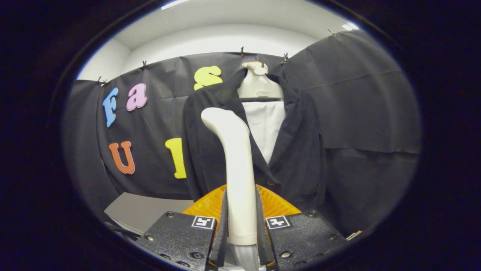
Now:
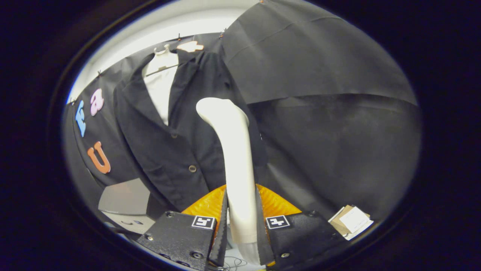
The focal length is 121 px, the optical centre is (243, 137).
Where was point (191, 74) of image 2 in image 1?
[300, 119]
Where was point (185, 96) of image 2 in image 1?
[293, 145]
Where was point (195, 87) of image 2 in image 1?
[301, 136]
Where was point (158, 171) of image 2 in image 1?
hidden
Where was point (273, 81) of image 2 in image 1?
[341, 130]
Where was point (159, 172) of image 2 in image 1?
hidden
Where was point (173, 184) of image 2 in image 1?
hidden
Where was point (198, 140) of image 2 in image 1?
[292, 189]
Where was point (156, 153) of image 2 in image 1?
hidden
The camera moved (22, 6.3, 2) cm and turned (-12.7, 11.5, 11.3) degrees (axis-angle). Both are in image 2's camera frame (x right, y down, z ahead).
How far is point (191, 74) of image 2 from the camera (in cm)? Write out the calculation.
In image 1: (300, 119)
Lens distortion: too large to triangulate
Depth by eye ≈ 27.7 cm
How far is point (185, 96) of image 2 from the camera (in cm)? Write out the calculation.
In image 1: (293, 145)
Lens distortion: too large to triangulate
Depth by eye ≈ 28.7 cm
